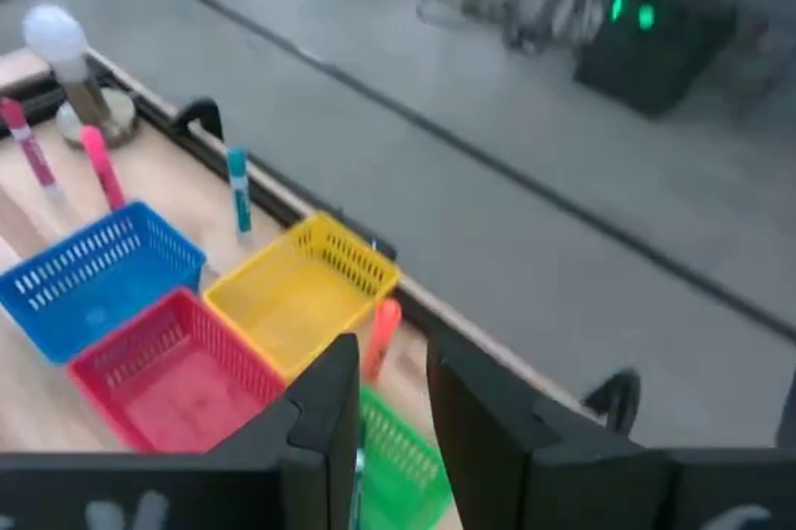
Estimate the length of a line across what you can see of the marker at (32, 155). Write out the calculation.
True size ~ 11.4 cm
Endpoints: (3, 97), (50, 190)
Size in pixels = sqrt((50 - 3)**2 + (190 - 97)**2) = 104 px
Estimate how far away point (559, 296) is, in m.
1.622
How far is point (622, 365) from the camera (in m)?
1.478
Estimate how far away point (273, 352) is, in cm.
45.2
